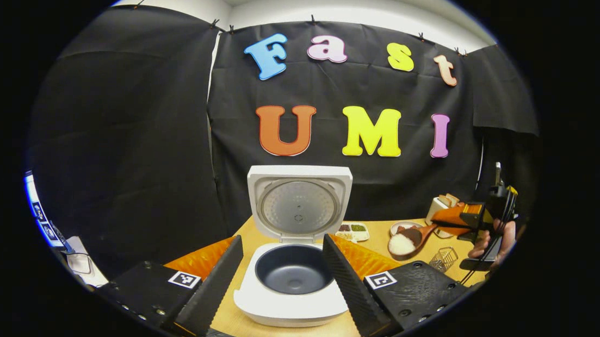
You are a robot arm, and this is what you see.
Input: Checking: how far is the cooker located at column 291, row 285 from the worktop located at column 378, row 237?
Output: Just about 43.8 cm.
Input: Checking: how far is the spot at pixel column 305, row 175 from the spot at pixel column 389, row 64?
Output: Just about 90.9 cm.
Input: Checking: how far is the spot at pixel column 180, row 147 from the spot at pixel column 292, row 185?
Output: Just about 64.2 cm.
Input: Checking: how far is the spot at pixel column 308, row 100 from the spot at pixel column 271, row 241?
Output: Just about 75.1 cm.
